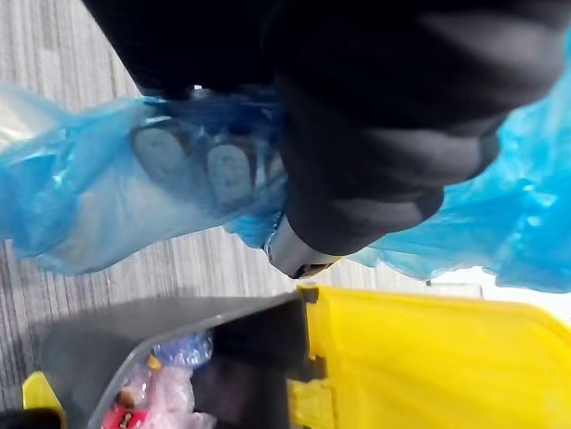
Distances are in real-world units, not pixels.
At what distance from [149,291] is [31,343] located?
20.7cm

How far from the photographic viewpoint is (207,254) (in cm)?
76.6

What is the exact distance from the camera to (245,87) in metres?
0.080

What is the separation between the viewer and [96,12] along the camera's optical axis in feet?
0.212

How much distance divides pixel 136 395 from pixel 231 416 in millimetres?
160

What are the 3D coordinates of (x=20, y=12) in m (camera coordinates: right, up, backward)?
(-0.485, 0.370, -0.527)

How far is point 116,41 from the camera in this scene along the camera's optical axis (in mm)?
71

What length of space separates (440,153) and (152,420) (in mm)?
593

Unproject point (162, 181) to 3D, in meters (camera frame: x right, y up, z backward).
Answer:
(-0.041, 0.011, -0.096)

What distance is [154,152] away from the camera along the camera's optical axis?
90 mm

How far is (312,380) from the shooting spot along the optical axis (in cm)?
39.8

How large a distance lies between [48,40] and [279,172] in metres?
0.719

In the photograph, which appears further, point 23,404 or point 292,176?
point 23,404

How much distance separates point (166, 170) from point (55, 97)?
646 millimetres

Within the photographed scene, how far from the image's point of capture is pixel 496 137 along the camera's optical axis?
2.32 inches

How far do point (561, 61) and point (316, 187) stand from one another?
0.049 meters

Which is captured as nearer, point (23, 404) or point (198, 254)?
point (23, 404)

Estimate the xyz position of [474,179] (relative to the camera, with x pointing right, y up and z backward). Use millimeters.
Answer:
(72, 13, -105)

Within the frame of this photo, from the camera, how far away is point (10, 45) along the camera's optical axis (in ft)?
1.684

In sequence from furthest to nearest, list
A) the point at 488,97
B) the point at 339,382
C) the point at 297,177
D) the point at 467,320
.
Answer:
the point at 339,382 > the point at 467,320 > the point at 297,177 > the point at 488,97

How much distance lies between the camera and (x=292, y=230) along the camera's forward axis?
0.100 metres

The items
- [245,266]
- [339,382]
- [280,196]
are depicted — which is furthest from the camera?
[245,266]

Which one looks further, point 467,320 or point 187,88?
point 467,320
